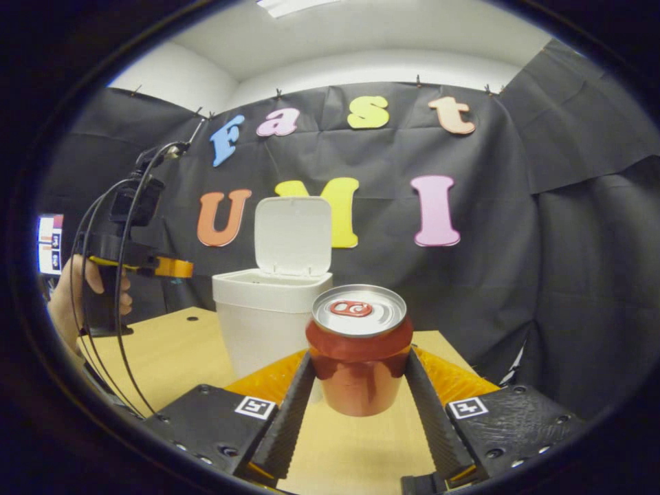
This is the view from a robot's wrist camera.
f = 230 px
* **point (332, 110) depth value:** 898 mm
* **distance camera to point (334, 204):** 843 mm
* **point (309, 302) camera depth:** 332 mm
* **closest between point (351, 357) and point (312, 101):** Point (351, 357)
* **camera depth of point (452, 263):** 702 mm
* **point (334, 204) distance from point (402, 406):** 778 mm
